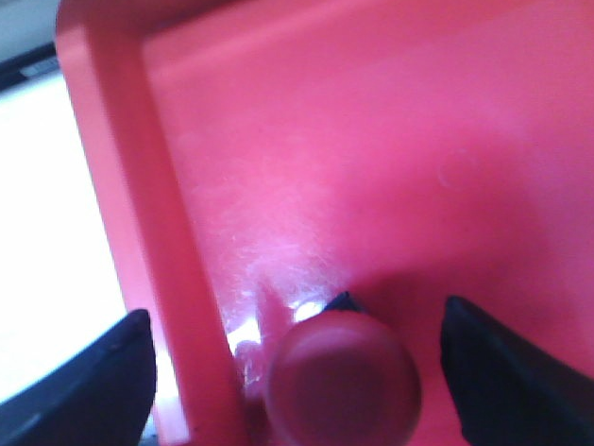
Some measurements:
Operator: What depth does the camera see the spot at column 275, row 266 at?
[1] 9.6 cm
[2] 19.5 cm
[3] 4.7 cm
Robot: [2]
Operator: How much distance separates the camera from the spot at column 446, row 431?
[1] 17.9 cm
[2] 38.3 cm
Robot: [1]
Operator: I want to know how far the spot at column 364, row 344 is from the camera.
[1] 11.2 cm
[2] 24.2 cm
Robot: [1]
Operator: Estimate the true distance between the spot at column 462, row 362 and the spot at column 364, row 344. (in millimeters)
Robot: 22 mm
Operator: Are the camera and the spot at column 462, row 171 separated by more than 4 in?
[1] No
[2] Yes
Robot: [2]
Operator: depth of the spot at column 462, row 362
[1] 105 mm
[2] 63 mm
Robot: [1]
